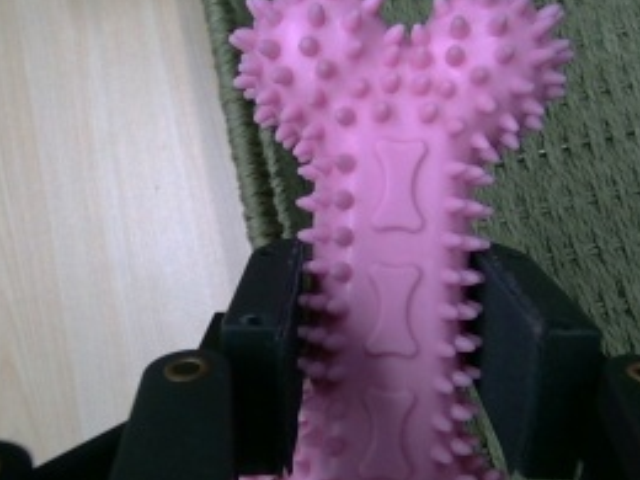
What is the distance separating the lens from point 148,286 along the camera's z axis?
0.915 ft

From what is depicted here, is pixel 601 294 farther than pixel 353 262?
Yes

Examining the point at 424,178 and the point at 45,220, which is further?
the point at 45,220

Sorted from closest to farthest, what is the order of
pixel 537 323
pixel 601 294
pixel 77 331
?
1. pixel 537 323
2. pixel 601 294
3. pixel 77 331

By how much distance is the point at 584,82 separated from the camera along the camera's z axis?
25.4 centimetres

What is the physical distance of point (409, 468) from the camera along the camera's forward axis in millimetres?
74

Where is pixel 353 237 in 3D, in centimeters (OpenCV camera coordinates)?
(0.5, 0.0, 7.5)

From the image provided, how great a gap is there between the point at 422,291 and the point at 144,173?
244 millimetres

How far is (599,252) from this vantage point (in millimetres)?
242

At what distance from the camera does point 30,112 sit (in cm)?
30.5

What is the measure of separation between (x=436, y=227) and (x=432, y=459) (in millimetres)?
32

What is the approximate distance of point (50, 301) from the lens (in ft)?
0.94

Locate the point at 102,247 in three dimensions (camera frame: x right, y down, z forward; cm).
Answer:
(-11.5, 0.4, 28.6)

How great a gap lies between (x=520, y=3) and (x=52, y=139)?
0.29 metres

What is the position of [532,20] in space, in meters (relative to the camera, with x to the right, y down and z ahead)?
(0.029, -0.030, 0.073)

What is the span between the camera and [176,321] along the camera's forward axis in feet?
0.90

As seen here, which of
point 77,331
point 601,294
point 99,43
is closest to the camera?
point 601,294

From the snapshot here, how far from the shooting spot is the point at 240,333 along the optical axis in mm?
67

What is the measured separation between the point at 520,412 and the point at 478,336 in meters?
0.01

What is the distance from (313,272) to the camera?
0.256 ft

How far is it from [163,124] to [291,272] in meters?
0.23

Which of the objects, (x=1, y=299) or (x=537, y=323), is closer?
(x=537, y=323)
